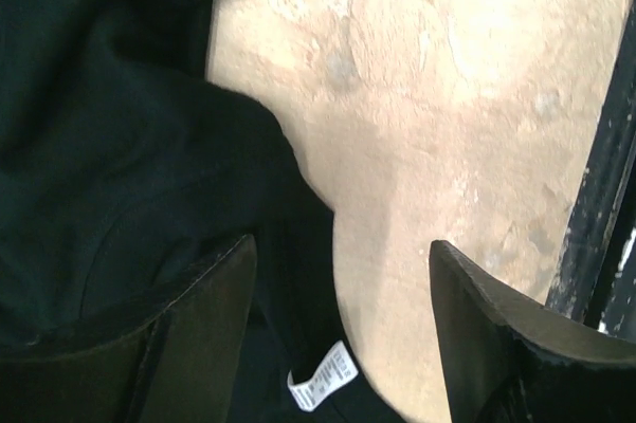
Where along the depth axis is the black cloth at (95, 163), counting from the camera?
Maybe 15.8 centimeters.
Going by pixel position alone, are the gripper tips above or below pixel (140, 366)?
The gripper tips appear above pixel (140, 366) in the picture.
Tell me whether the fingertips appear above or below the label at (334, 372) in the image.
In the image, the fingertips are above the label at (334, 372).
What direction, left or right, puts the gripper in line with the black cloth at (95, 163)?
My answer: left.
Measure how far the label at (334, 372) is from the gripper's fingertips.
The gap is 7.3 centimeters.
